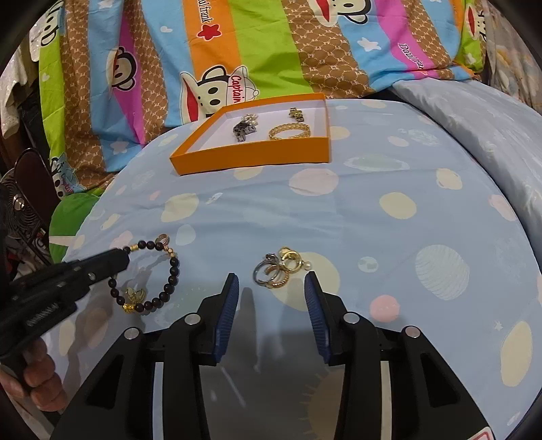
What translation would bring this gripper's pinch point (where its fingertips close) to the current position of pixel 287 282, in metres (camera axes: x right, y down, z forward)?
(0.009, 0.001, 0.010)

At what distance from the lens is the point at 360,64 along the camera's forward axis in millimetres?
361

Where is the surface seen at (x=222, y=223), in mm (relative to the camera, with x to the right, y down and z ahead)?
(-46, -4, 190)

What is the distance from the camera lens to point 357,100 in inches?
13.70

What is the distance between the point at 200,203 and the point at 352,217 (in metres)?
0.156

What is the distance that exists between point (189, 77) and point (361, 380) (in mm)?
613

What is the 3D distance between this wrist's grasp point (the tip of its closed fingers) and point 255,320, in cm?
2.6

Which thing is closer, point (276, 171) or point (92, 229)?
point (276, 171)

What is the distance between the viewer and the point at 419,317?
100mm

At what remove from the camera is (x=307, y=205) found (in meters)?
0.182

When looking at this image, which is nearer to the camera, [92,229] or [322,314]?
[322,314]

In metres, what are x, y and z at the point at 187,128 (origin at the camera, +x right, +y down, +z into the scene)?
(-0.202, -0.237, 0.431)

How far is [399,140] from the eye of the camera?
22.5cm

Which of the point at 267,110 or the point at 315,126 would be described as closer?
the point at 315,126

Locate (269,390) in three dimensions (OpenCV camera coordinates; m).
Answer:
(-0.002, 0.094, 0.095)

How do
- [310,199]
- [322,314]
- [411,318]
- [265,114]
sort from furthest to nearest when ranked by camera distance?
[265,114] → [310,199] → [411,318] → [322,314]

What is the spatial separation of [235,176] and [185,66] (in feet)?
1.458

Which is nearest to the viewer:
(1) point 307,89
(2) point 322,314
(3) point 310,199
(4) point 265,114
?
(2) point 322,314

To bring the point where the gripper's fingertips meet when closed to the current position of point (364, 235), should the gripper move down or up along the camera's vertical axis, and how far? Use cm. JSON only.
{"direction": "up", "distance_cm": 3.1}

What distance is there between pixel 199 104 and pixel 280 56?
243 mm

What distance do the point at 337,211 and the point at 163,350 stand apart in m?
0.157

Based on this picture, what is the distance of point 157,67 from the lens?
0.425 meters

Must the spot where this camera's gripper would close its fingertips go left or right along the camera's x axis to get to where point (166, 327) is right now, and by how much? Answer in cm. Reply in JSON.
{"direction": "left", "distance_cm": 8.2}

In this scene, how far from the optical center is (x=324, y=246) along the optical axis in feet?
0.498

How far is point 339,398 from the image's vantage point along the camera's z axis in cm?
8.4

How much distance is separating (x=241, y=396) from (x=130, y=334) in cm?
7.7

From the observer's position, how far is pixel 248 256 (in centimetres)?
16.1
